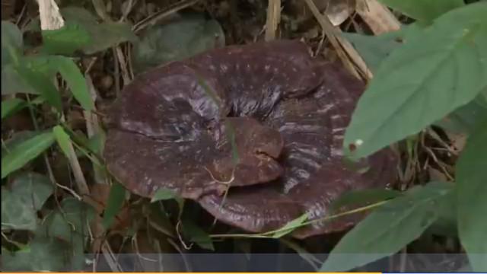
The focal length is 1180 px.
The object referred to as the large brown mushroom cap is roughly 0.159 meters long.
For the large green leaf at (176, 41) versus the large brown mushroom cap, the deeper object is the large green leaf.
